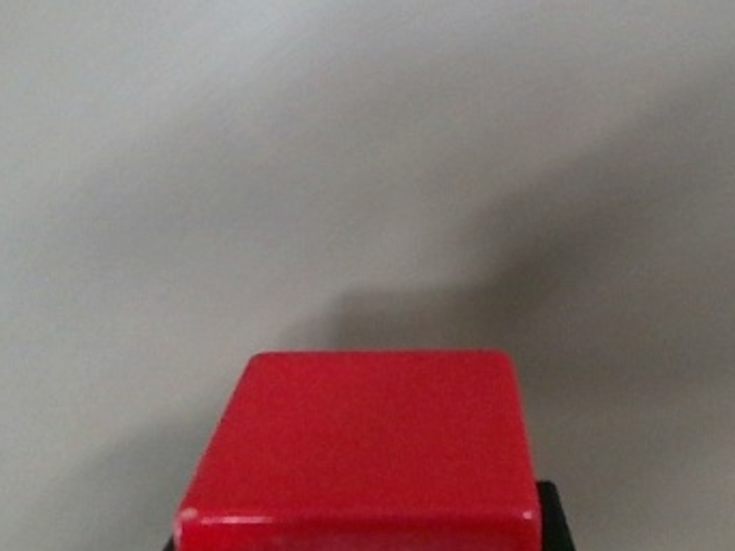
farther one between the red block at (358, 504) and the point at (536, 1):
The point at (536, 1)
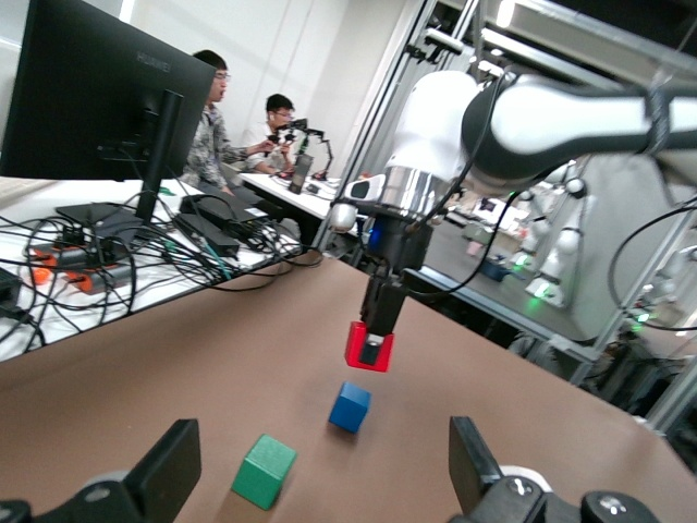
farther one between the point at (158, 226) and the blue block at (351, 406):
The point at (158, 226)
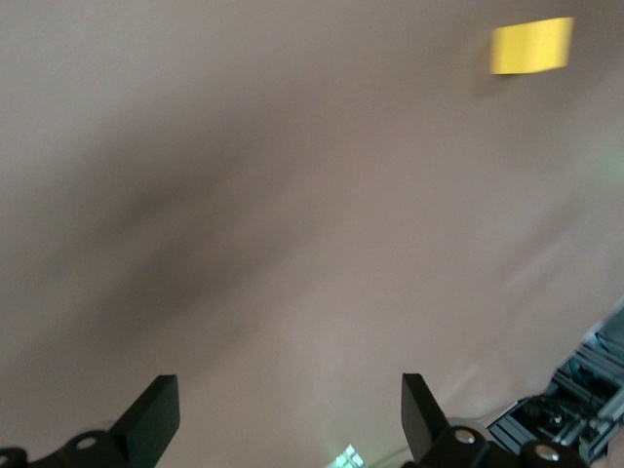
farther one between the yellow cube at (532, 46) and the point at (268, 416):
The point at (268, 416)
